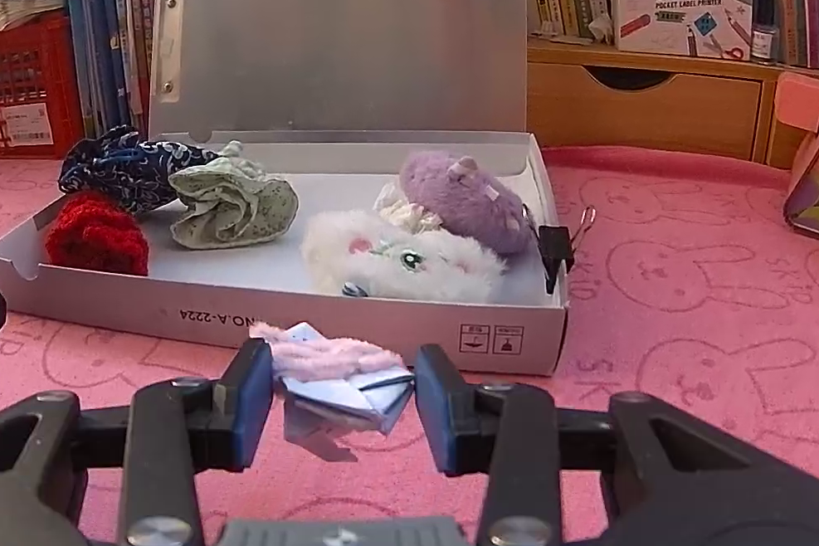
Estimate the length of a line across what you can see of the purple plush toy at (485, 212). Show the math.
Physical size ≈ 7.8 cm
Endpoints: (409, 156), (529, 245)
Size in pixels = √((529 − 409)² + (245 − 156)²) = 149 px
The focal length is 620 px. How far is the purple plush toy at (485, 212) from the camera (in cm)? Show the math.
Depth = focal length × physical size / size in pixels = 620 × 7.8 / 149 = 32.5 cm
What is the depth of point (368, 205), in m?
0.41
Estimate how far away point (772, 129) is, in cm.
41.4
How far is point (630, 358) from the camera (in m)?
0.25
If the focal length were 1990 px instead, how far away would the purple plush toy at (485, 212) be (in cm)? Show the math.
Depth = focal length × physical size / size in pixels = 1990 × 7.8 / 149 = 104.2 cm
